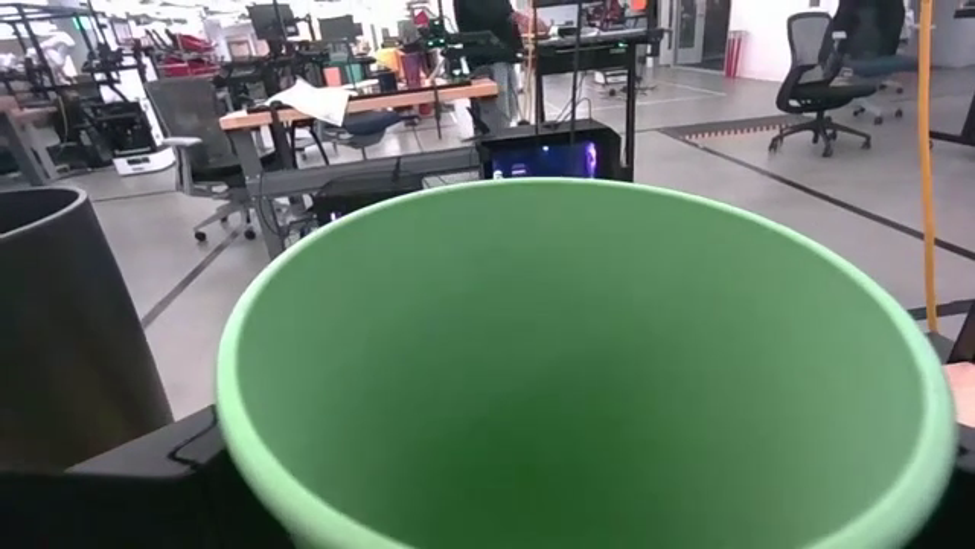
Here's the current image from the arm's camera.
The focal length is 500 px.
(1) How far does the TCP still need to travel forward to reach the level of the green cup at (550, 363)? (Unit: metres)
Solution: 0.010 m.
